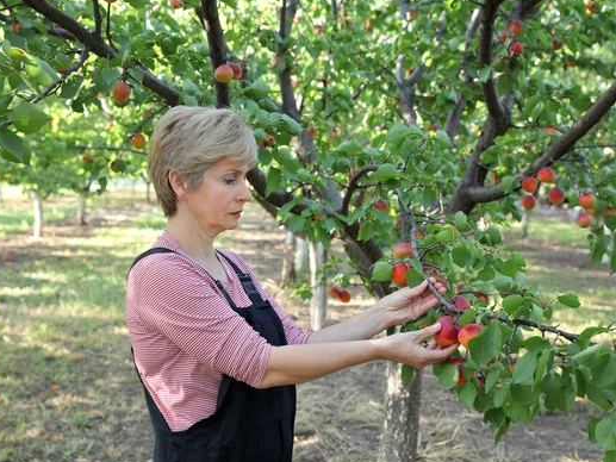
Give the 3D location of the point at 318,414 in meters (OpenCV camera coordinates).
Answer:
(0.10, 1.66, 5.43)

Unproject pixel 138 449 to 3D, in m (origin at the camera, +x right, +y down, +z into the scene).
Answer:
(-1.33, 1.72, 4.74)

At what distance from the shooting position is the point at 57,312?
8.51 metres

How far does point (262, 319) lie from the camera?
6.64 ft

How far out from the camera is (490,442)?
5021mm

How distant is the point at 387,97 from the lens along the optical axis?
4655 mm

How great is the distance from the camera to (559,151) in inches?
110

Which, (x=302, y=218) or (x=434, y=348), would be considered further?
(x=302, y=218)

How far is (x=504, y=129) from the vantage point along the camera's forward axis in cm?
352

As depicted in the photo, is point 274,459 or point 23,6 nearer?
point 274,459

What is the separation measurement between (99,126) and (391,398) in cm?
811

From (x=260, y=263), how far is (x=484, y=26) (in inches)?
414

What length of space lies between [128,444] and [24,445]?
30.8 inches

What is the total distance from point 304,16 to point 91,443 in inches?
202

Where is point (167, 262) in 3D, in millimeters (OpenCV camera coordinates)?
(-411, 92, 1754)

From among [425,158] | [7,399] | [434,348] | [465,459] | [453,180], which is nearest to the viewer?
[434,348]

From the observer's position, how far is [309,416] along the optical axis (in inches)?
210

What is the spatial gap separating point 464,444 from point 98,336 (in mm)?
4776

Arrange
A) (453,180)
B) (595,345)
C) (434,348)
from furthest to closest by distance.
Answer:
1. (453,180)
2. (434,348)
3. (595,345)

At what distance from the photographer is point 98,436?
4943 mm

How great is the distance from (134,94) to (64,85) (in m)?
0.83

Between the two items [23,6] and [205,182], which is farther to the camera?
[23,6]

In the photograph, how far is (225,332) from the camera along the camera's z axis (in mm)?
1687
